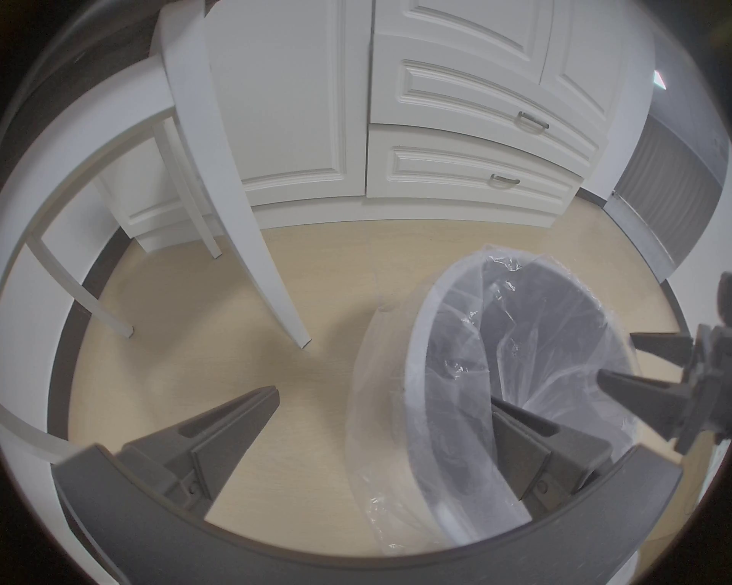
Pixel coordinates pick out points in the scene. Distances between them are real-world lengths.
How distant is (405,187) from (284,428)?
0.571 metres

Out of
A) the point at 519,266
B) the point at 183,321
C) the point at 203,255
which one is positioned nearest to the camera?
the point at 519,266

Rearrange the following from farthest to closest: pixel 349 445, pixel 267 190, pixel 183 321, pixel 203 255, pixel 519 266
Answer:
pixel 203 255 → pixel 267 190 → pixel 183 321 → pixel 349 445 → pixel 519 266

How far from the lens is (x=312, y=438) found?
9.94 inches

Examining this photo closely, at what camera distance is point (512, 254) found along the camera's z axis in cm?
12.9

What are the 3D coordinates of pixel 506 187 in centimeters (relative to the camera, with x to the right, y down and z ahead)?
(42.2, -31.8, 47.0)

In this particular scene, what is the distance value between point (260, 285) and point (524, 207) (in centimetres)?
78.9

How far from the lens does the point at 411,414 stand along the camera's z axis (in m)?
0.083

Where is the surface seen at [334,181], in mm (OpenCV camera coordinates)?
(-74, -269, 435)

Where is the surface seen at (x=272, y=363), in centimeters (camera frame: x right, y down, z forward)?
(-16.3, 12.3, 31.6)

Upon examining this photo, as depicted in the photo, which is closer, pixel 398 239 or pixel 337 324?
pixel 337 324

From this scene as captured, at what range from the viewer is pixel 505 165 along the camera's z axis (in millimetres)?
411

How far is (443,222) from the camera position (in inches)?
22.59

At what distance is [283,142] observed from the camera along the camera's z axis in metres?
0.337

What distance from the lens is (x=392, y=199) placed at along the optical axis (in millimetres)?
504

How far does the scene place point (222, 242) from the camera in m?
0.493

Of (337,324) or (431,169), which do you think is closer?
(337,324)

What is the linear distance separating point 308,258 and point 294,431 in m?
0.363

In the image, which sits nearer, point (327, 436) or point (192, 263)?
point (327, 436)

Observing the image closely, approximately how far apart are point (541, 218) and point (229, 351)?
1.055m

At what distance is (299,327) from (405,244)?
0.346 metres

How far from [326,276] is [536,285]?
37.8cm

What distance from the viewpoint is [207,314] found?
0.362 metres
